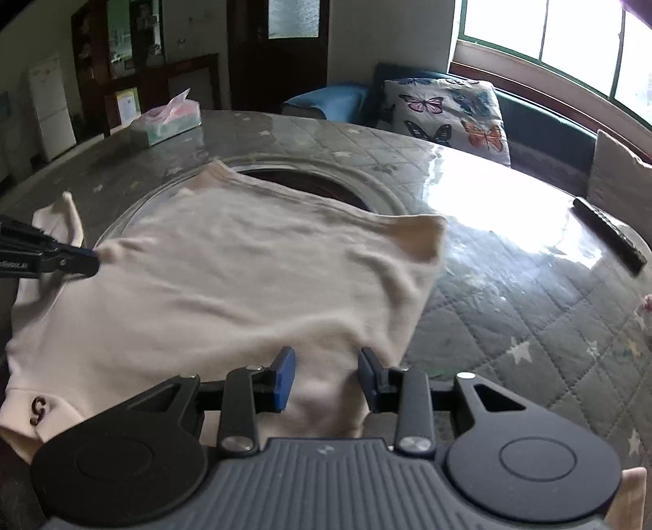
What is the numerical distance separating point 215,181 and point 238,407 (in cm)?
31.5

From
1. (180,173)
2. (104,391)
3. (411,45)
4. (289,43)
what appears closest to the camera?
(104,391)

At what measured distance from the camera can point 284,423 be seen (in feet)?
0.450

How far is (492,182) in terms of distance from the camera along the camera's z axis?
1.219ft

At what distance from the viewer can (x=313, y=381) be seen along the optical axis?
160 mm

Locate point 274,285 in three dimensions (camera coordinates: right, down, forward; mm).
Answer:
(-37, 2, 219)

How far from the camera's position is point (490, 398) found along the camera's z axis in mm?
74

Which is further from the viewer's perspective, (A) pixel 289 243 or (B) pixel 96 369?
(A) pixel 289 243

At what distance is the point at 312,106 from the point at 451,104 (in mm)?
685

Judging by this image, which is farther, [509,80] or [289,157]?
[509,80]

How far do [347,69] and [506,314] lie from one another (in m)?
1.970

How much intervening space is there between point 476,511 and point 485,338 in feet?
0.580

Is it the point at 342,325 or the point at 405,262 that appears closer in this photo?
the point at 342,325

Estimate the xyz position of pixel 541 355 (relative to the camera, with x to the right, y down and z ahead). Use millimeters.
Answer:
(160, 54, 178)

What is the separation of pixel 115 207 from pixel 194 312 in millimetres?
227

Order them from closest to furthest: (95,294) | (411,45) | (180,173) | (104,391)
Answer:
(104,391) → (95,294) → (180,173) → (411,45)

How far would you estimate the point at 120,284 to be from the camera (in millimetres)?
210

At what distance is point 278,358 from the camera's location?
0.388 ft

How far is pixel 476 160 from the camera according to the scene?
42.7 cm

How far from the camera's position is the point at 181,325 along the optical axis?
0.612ft

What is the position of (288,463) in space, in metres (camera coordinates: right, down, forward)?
(-0.007, 0.035, 0.050)

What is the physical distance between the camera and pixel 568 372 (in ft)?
0.544

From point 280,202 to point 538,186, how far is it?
413mm
